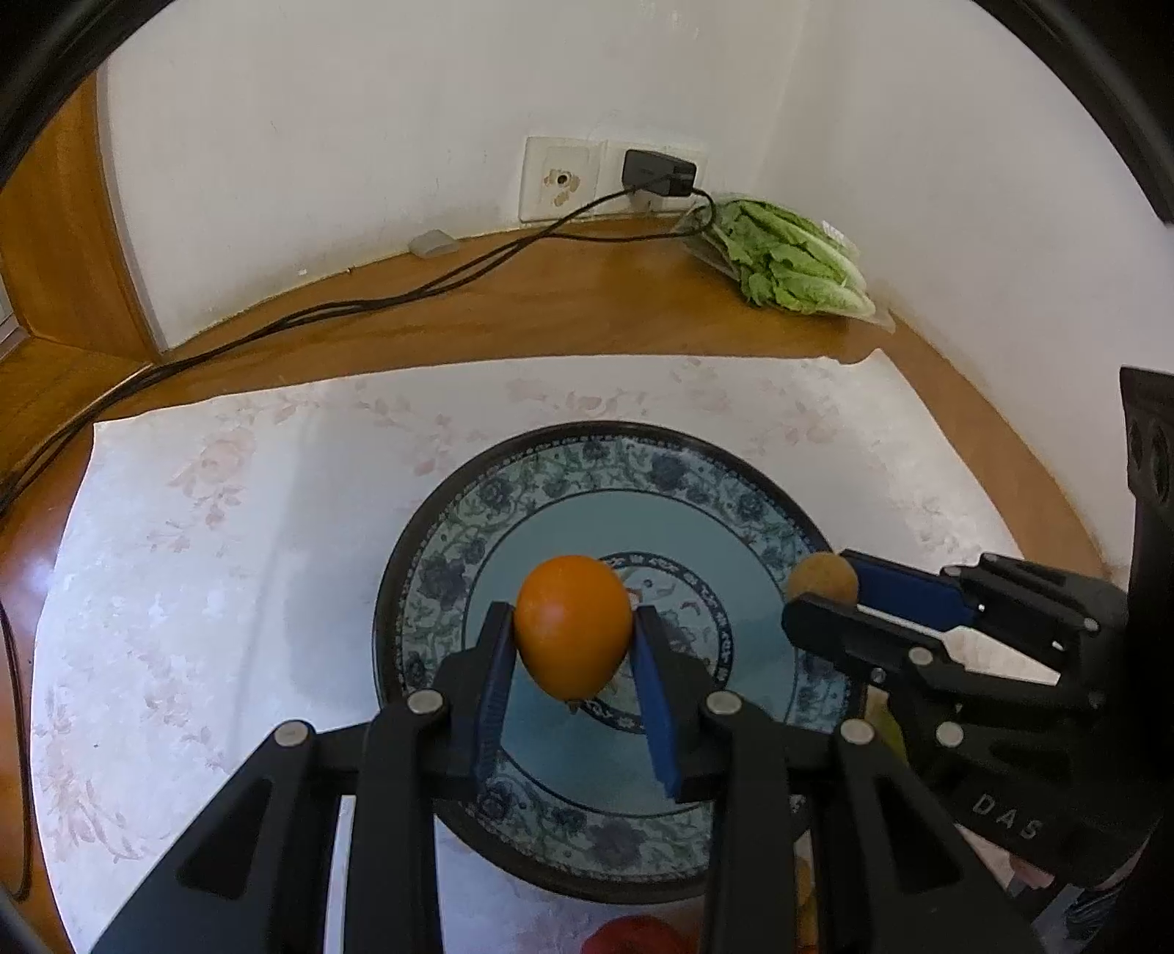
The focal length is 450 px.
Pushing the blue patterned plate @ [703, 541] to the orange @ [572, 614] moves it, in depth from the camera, closer
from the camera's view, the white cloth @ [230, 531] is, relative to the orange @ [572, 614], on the left.
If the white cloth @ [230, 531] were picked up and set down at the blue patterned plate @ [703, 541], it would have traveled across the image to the right.
